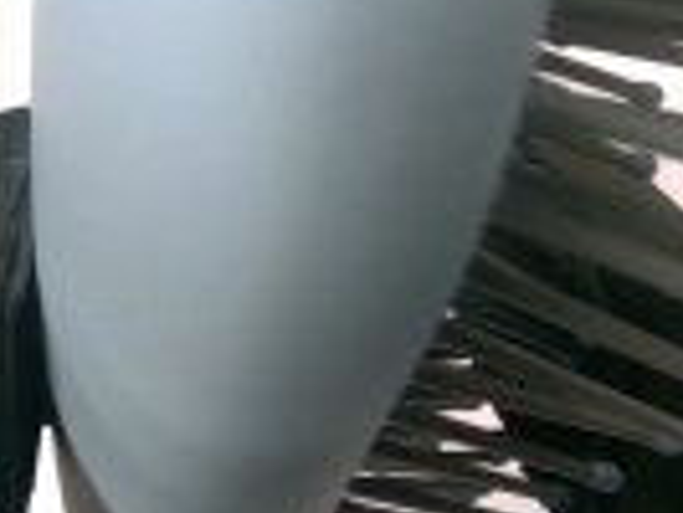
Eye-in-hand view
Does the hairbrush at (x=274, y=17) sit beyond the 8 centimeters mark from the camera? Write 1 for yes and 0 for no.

0

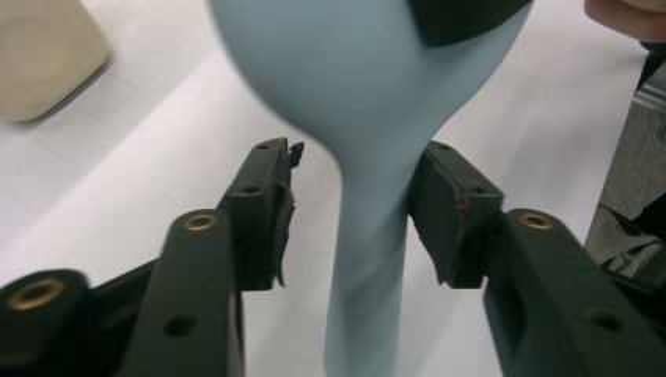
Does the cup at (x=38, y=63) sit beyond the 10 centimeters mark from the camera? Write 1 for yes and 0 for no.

1

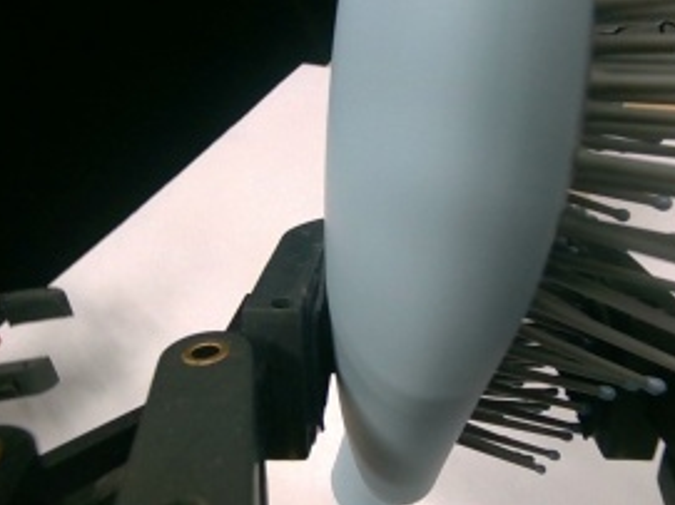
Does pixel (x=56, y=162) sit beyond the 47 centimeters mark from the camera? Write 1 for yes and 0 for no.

1

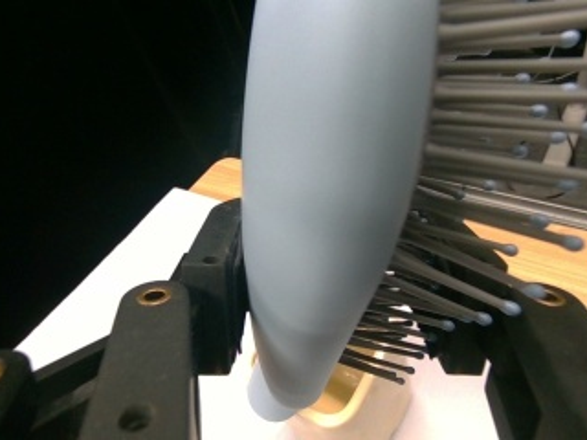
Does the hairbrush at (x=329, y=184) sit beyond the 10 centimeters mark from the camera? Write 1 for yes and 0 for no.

0

